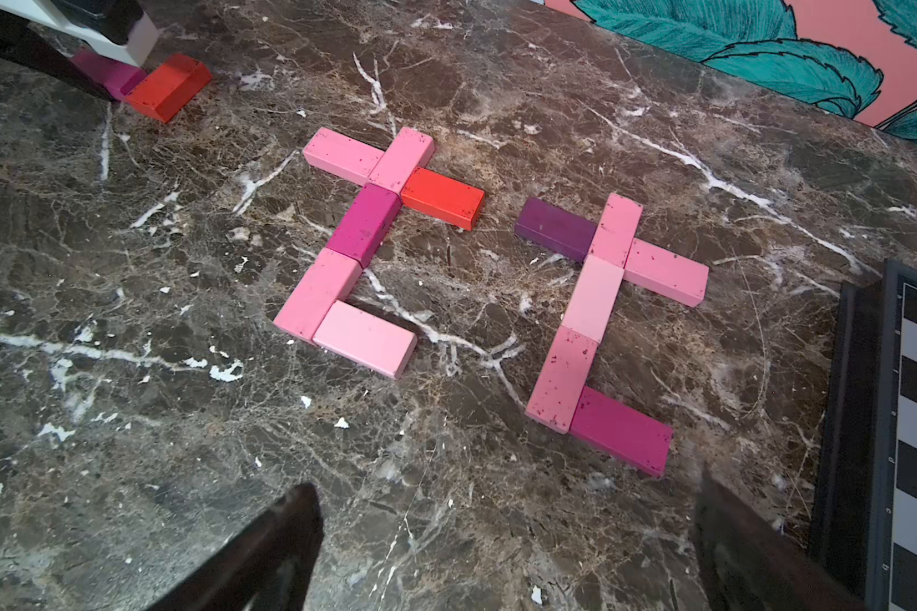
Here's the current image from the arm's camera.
Input: Please estimate how far the blocks at (363, 337) lies ahead of the gripper tips along its pointing axis.
Output: 144 mm.
Input: Is the blocks at (363, 337) on the gripper's right or left side?
Output: Left.
